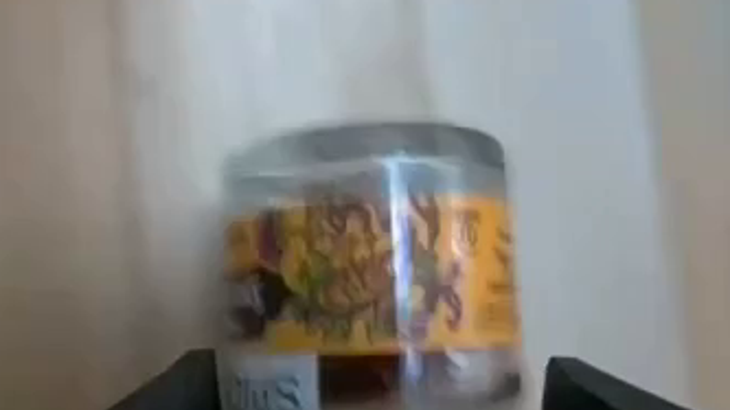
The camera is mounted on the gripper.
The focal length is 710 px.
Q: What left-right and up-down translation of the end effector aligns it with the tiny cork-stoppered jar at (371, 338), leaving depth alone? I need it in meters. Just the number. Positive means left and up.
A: (0.004, 0.016)
